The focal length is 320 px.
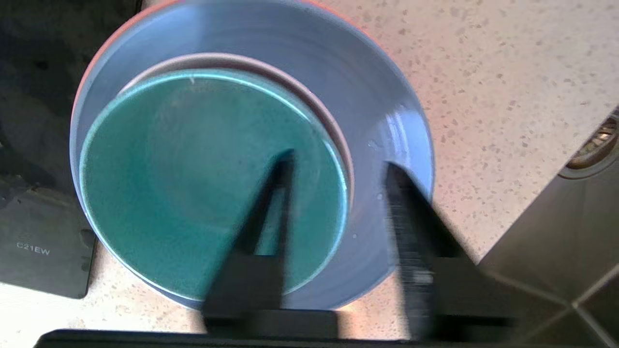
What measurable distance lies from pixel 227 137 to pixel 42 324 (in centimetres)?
24.3

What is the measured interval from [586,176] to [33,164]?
0.71 metres

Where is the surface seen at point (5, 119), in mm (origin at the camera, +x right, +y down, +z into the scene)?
(-177, -34, 180)

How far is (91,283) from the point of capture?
242 mm

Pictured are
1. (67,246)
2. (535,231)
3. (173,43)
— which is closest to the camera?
(173,43)

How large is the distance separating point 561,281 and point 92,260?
75.4 centimetres

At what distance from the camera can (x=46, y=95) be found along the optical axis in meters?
0.17

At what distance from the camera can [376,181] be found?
198 millimetres

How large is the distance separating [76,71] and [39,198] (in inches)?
3.62

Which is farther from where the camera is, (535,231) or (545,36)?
(535,231)

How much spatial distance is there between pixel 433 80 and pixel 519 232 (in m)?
0.50

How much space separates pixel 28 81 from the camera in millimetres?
171

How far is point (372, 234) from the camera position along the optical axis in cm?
20.8

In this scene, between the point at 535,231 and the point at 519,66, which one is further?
the point at 535,231

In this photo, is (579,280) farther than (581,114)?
Yes

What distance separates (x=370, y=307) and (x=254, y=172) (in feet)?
0.56

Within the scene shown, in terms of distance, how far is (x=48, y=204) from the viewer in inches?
8.06

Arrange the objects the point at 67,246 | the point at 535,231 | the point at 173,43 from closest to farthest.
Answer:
the point at 173,43, the point at 67,246, the point at 535,231

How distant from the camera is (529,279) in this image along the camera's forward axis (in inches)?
23.15

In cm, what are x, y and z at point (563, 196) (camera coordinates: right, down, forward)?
(42.9, 3.1, 52.7)

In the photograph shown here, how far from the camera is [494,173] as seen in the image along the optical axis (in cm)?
22.1

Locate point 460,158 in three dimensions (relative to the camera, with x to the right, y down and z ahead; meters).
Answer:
(0.102, -0.014, 0.213)

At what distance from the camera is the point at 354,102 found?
0.592 feet
